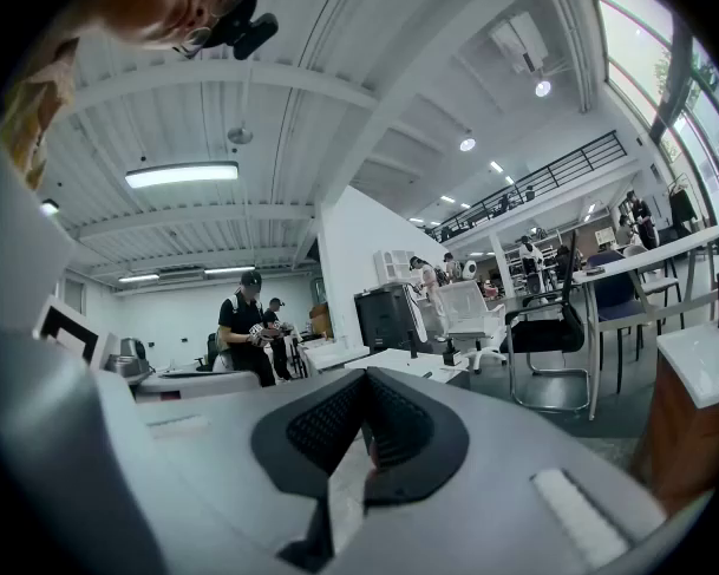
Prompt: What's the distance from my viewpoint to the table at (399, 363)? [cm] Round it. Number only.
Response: 105

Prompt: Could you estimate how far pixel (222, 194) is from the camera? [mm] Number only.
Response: 1856

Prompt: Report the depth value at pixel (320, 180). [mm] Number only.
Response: 2046

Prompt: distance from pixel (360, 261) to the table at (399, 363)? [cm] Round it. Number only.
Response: 247

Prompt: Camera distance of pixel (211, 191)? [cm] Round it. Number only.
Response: 174

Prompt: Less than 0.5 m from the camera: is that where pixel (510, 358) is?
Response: Nope

